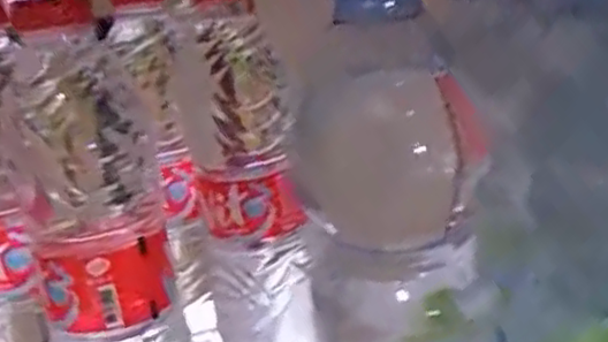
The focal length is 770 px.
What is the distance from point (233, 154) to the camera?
0.376 metres

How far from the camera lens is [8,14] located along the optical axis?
358mm

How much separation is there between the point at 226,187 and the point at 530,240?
0.612ft

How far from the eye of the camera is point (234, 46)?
428mm

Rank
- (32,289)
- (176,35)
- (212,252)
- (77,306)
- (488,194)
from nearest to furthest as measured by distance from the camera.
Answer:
(488,194)
(77,306)
(32,289)
(212,252)
(176,35)

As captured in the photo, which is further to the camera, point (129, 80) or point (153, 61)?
point (153, 61)

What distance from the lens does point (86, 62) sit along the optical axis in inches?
13.74

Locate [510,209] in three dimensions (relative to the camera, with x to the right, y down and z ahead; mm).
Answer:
(69, 13, 251)

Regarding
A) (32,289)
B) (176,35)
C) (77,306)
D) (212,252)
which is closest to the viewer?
(77,306)

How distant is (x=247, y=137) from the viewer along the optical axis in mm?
371

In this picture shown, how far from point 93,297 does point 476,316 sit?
0.532 ft

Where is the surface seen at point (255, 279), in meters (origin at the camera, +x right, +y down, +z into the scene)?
(-0.027, 0.060, 0.429)

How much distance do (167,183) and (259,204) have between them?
0.236 feet

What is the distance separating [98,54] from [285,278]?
0.158 meters

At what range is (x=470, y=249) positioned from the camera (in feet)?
0.857

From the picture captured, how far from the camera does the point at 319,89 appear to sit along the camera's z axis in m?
0.254

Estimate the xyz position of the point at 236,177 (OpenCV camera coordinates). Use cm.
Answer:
(-3.4, 0.4, 39.6)

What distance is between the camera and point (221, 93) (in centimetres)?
45.8

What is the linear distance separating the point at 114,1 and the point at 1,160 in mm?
129

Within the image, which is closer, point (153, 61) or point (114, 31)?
point (114, 31)

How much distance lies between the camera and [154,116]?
0.420 metres

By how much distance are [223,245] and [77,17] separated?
0.137m

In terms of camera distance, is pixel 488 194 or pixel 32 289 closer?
pixel 488 194
